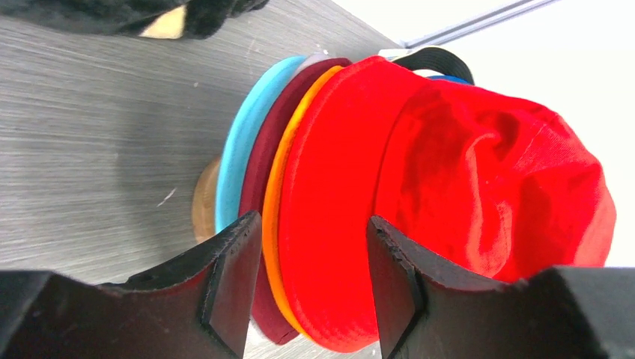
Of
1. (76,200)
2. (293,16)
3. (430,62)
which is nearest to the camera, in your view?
(76,200)

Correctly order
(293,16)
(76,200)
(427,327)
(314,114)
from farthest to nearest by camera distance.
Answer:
(293,16)
(76,200)
(314,114)
(427,327)

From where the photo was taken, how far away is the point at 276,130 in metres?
0.196

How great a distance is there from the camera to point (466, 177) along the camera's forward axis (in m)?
0.172

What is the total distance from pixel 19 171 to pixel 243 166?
164mm

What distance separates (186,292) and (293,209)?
0.389 ft

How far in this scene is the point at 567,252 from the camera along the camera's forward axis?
177 mm

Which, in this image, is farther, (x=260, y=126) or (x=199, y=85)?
(x=199, y=85)

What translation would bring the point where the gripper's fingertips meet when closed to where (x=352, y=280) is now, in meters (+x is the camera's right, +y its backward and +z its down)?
(0.024, -0.047, 0.042)

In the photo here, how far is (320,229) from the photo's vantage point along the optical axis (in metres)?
0.188

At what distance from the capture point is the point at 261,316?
0.705 feet

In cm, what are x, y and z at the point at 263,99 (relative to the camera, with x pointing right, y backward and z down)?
(-3.5, -20.9, -5.3)

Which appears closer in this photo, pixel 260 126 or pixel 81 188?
pixel 260 126

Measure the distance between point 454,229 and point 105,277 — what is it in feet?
0.855

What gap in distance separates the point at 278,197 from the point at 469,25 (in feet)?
2.571

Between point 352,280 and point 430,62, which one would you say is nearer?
point 352,280

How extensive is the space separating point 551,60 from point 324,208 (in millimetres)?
752

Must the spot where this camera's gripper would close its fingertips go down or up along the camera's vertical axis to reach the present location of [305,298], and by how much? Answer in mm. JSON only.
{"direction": "down", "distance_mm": 52}

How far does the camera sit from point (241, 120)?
0.207 metres

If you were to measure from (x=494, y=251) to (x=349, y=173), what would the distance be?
0.305 feet

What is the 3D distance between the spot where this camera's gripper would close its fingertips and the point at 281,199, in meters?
0.039

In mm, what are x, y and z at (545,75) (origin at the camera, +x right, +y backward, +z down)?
(493, -690, -228)

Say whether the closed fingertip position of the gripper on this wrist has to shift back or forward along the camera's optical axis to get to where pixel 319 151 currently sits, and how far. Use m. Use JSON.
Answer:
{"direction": "forward", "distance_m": 0.037}

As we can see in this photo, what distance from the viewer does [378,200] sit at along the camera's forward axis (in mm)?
190

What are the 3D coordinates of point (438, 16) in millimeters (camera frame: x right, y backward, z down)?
(273, -723, -373)

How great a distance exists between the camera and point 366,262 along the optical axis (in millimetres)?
199

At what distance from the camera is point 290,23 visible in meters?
0.469
